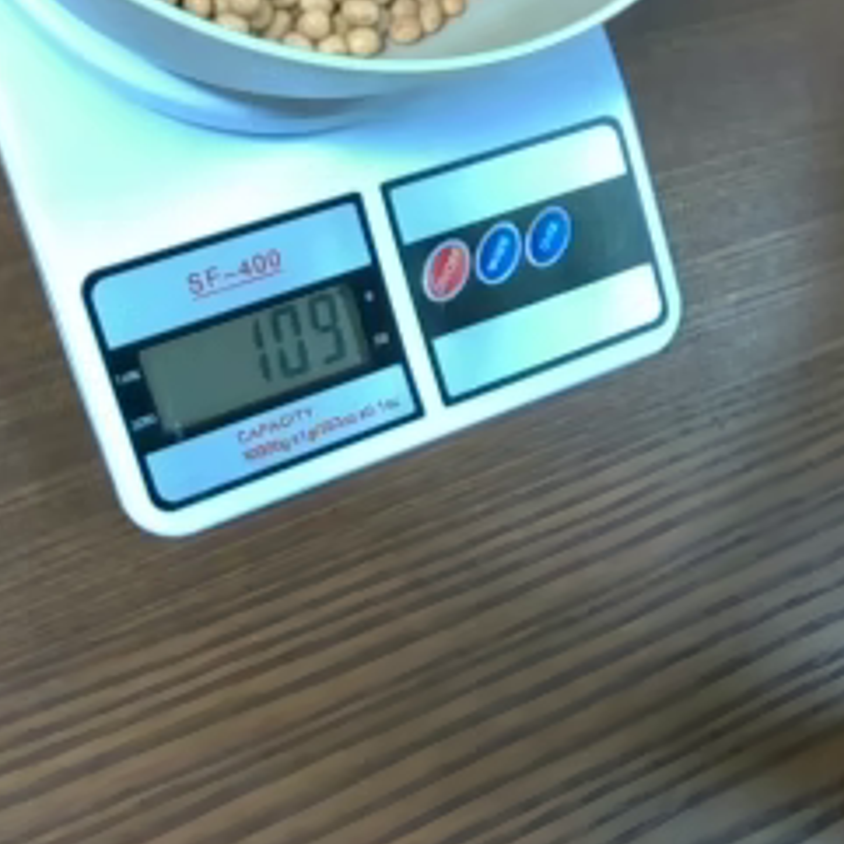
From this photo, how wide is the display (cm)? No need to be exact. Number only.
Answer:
2
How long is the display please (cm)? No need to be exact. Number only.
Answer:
5
